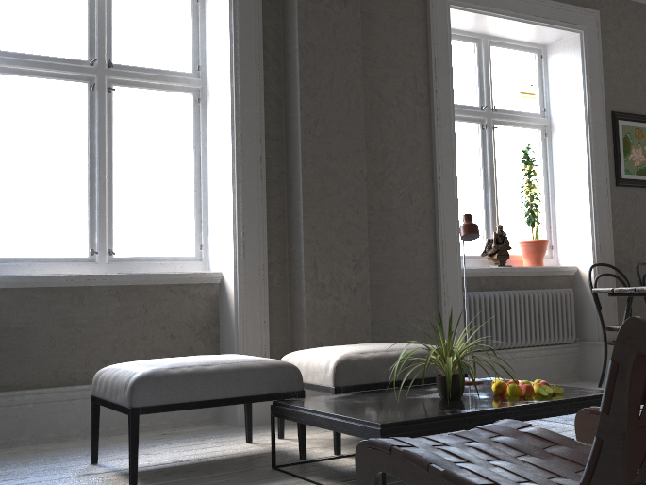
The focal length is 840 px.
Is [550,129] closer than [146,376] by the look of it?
No

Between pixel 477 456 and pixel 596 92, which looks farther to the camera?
pixel 596 92

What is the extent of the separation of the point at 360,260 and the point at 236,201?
86 cm

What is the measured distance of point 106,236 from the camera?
4.94 meters

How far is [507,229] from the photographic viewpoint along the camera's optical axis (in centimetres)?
1145

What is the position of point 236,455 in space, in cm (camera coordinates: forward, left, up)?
(404, 41, -102)

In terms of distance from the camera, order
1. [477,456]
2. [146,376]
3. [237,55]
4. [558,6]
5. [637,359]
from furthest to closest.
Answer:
[558,6] → [237,55] → [146,376] → [477,456] → [637,359]

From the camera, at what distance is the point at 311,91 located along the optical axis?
16.6ft

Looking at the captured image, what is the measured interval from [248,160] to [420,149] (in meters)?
1.33

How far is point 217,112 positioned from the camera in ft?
17.0

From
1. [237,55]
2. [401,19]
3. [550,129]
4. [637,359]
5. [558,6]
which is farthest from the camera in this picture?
[550,129]

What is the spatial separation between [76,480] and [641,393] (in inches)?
106

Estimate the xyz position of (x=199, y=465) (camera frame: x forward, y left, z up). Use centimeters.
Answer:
(383, 56, -101)

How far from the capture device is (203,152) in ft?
17.4

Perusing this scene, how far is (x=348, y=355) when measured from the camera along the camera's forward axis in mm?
4091

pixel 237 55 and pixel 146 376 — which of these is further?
pixel 237 55

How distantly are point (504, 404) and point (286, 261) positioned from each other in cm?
204

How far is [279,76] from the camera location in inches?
204

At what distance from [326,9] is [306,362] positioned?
226cm

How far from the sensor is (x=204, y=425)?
16.4 ft

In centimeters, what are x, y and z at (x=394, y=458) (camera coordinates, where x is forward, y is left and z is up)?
(214, -18, -55)

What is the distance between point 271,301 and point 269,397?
1319mm

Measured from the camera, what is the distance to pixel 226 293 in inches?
198
